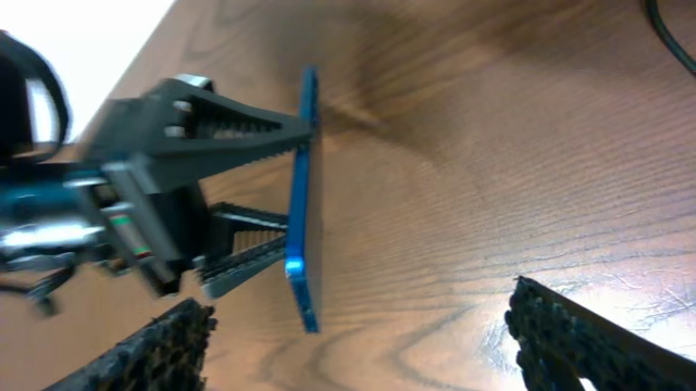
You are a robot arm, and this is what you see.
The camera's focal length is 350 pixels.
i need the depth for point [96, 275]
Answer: ~775 millimetres.
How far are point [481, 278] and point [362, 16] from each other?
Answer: ~269 millimetres.
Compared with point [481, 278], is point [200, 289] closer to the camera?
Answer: Nope.
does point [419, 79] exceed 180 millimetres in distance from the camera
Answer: Yep.
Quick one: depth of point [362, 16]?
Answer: ~347 millimetres.
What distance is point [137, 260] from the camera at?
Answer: ~174 millimetres.
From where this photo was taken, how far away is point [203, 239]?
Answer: ~227 millimetres.
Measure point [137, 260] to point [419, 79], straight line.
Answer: ~259 millimetres.
